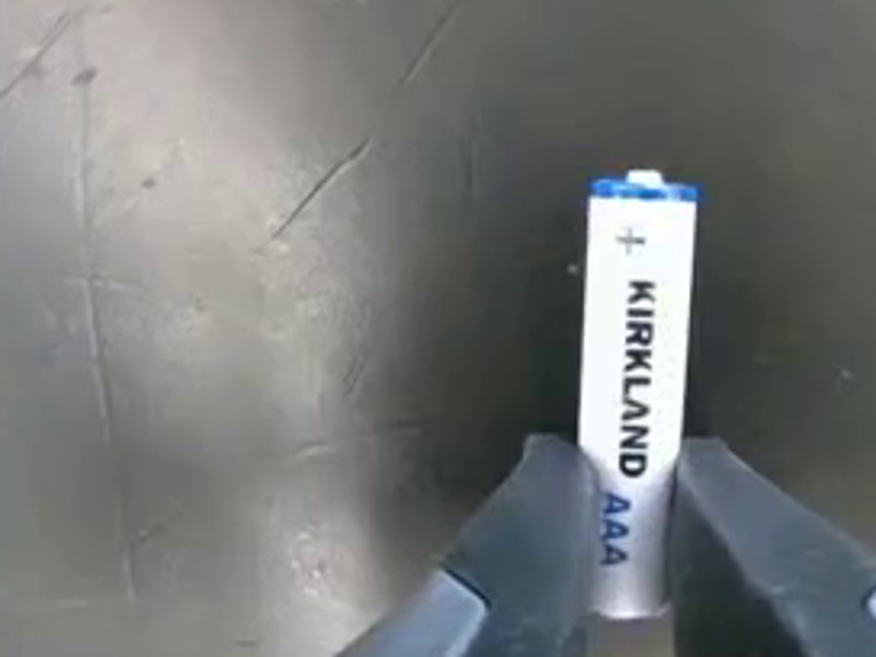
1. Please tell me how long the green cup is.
I can't see the green cup here.
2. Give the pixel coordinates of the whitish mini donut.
No whitish mini donut in view, so I can't say.
3. Find a white-and-blue AAA battery. Give the pixel, then the depth in m.
[636, 373], 0.098 meters
